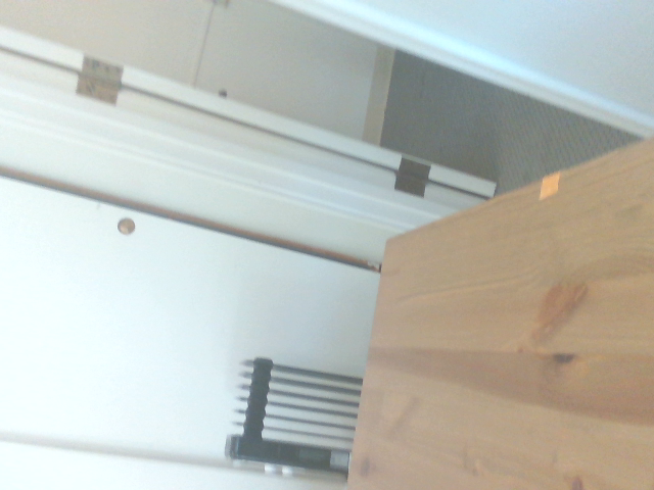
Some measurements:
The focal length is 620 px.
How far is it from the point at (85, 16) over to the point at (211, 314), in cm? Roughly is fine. roughly 151 centimetres
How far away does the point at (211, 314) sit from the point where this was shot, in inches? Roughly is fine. roughly 91 inches
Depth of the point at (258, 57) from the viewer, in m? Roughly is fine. roughly 2.99 metres
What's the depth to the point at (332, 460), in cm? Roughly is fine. roughly 206 centimetres
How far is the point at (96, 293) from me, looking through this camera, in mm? roughly 2189 millimetres
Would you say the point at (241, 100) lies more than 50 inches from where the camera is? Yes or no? yes
